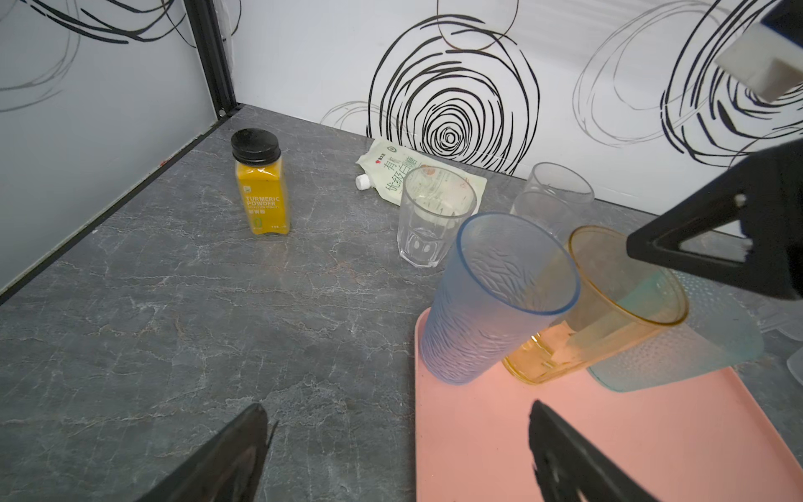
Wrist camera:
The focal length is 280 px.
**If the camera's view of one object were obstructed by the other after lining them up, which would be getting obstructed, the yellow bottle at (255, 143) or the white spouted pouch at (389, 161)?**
the white spouted pouch

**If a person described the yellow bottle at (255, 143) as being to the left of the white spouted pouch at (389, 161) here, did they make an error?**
no

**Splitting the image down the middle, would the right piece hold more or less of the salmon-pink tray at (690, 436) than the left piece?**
more

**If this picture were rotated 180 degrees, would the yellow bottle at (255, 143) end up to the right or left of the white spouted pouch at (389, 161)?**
right

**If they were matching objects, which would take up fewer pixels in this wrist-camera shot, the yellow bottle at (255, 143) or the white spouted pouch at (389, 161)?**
the white spouted pouch

